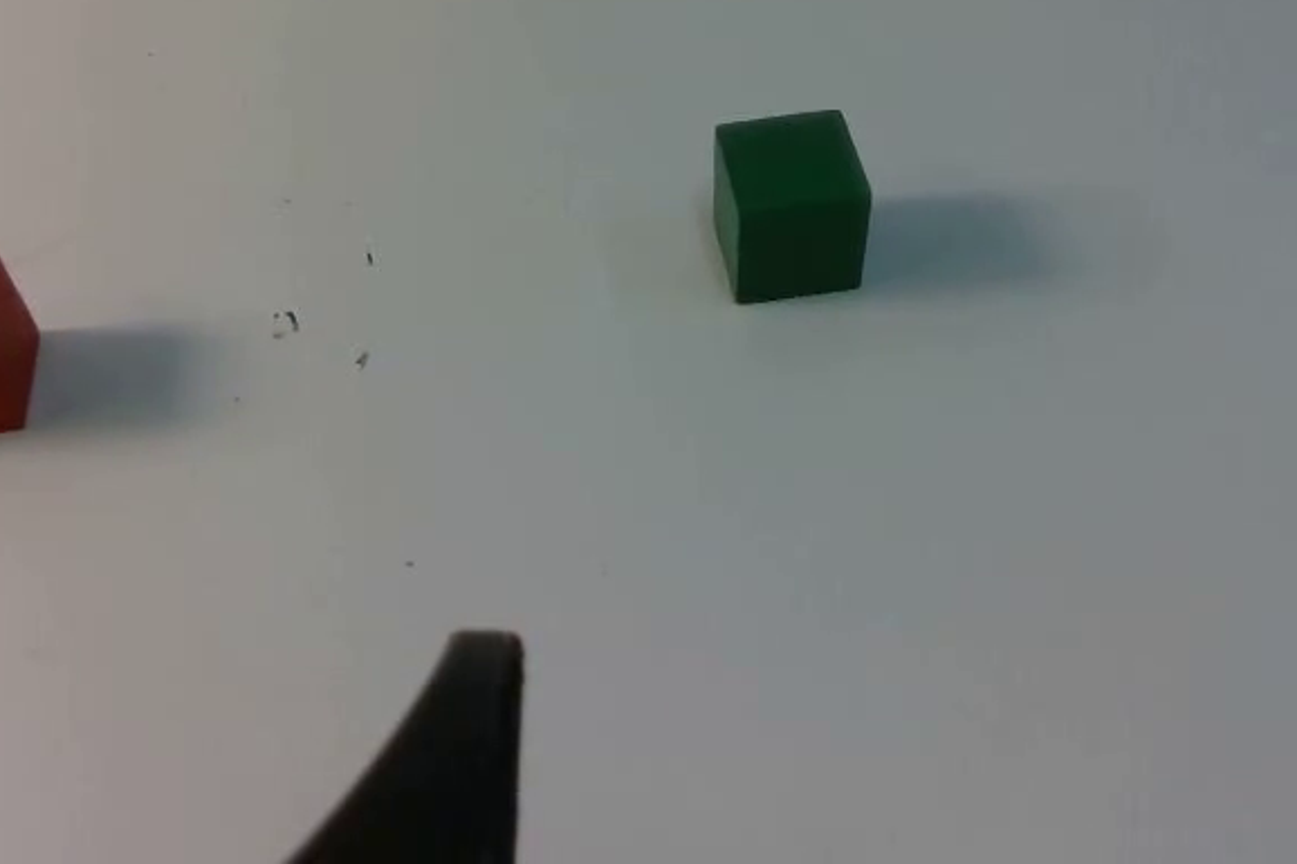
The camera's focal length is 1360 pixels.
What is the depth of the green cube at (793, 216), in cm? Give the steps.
Actual span: about 6.7 cm
Opposite edges: (780, 118), (804, 294)
Apparent span = sqrt((804 - 780)^2 + (294 - 118)^2) = 178 px
Distance from the camera = focal length * actual span / apparent span = 1360 * 6.7 / 178 = 51.2 cm
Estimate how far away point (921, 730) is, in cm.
40.7
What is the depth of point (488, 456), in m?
0.485
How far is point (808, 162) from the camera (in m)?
0.501
